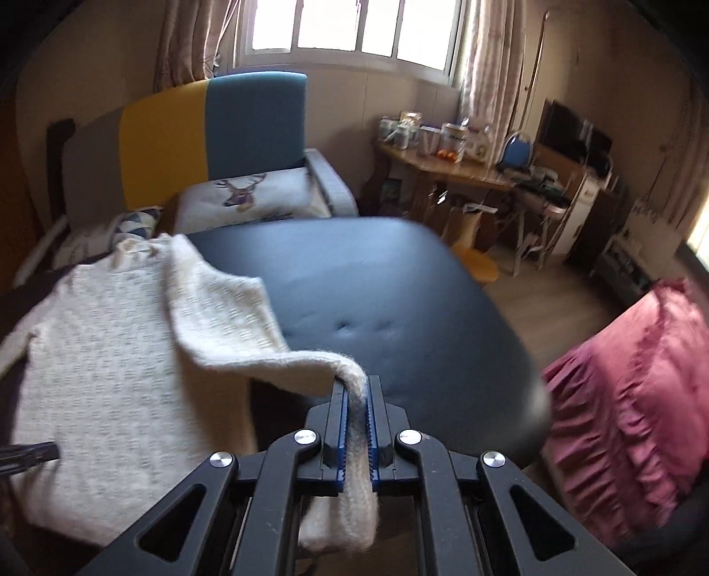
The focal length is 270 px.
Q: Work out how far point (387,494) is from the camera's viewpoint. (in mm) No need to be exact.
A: ~67 millimetres
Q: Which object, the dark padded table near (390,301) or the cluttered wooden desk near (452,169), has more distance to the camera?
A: The cluttered wooden desk
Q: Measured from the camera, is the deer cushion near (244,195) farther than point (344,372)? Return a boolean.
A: True
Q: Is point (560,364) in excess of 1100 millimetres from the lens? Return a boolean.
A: False
